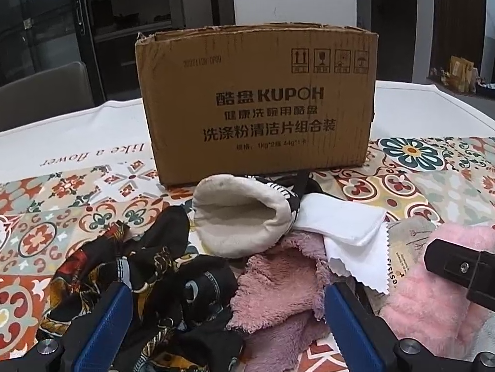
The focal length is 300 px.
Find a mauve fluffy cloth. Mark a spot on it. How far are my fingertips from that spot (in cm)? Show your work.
Where the fingertips would meet: pixel (227, 285), depth ≈ 13.1 cm
Mauve fluffy cloth: pixel (284, 280), depth ≈ 18.8 cm
Forward = object depth - fingertip depth = 18.8 - 13.1 = 5.7 cm
Right of the fingertips ≈ 3.7 cm
Down from the fingertips ≈ 1.3 cm
Total distance = √(forward² + right² + down²) = √(5.7² + 3.7² + 1.3²) = 6.9 cm
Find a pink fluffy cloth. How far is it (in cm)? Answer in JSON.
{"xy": [429, 310], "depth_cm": 12.3}
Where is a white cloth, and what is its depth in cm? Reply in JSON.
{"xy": [350, 223], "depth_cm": 20.6}
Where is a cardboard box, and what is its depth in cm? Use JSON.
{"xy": [268, 98], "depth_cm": 26.7}
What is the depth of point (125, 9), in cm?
288.4
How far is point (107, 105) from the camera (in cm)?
61.1
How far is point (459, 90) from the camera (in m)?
1.75
